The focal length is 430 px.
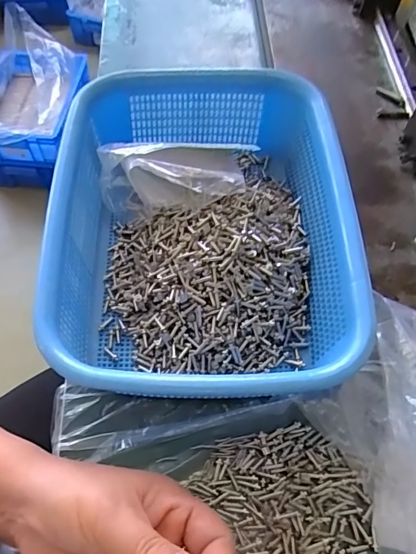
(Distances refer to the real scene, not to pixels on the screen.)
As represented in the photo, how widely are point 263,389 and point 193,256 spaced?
12.5 centimetres

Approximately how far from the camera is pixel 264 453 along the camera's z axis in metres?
0.277

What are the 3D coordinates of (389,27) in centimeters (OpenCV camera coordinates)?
(18.9, -25.7, 53.5)

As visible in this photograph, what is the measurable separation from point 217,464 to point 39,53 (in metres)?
1.478

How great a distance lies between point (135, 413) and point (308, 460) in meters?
0.121

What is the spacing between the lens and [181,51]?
1.831 ft

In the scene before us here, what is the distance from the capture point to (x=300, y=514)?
0.833 feet

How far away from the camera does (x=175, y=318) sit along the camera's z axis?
0.314 meters

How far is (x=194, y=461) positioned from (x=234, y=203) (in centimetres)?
20.2

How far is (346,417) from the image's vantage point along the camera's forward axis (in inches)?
11.37

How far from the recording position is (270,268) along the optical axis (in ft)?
1.083

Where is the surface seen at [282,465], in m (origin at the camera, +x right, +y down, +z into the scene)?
(0.049, 0.128, 0.273)

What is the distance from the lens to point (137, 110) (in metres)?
0.410

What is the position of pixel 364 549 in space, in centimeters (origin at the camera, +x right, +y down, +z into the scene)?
(9.6, 17.0, 25.0)

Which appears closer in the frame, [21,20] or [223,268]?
[223,268]

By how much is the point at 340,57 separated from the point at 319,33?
4.4 centimetres

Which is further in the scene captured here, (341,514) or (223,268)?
(223,268)

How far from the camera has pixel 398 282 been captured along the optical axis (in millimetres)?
349

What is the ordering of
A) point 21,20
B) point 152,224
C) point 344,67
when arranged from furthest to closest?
point 21,20 > point 344,67 > point 152,224

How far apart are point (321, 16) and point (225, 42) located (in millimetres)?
108

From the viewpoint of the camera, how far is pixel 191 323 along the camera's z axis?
0.308 metres

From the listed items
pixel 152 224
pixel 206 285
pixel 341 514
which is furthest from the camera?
pixel 152 224
